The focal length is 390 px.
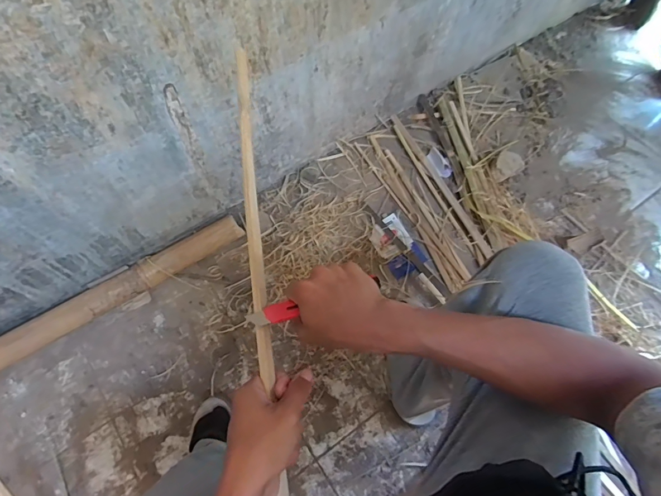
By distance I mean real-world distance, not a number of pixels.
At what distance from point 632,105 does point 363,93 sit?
832mm

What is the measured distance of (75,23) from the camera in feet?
1.644

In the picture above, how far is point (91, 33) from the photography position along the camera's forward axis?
521 mm

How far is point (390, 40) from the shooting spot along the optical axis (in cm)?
87.1

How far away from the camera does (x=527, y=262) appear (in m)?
0.427

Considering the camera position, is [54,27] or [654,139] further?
[654,139]

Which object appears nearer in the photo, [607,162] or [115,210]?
[115,210]

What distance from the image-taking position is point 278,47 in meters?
0.707

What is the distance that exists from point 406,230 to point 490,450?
0.598 metres

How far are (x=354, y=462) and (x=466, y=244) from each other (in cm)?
54.3

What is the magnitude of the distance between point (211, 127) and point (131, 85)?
0.172m

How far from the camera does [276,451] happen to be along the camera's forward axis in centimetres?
33.1

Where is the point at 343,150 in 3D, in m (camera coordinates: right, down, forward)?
(0.035, -0.269, 1.067)

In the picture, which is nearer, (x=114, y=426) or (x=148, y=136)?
(x=148, y=136)

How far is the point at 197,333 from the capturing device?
858 mm

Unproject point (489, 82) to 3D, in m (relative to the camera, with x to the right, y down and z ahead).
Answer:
(0.467, -0.485, 1.135)

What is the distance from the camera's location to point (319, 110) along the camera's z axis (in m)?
0.916

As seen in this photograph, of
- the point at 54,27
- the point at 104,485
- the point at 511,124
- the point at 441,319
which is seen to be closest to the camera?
the point at 441,319

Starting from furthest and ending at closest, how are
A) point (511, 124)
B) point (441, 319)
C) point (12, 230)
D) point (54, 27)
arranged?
point (511, 124)
point (12, 230)
point (54, 27)
point (441, 319)

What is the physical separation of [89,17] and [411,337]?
571mm

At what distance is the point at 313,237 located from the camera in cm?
93.8

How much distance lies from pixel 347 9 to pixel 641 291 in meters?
0.900

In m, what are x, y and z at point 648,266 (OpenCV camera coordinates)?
(0.760, 0.045, 0.920)
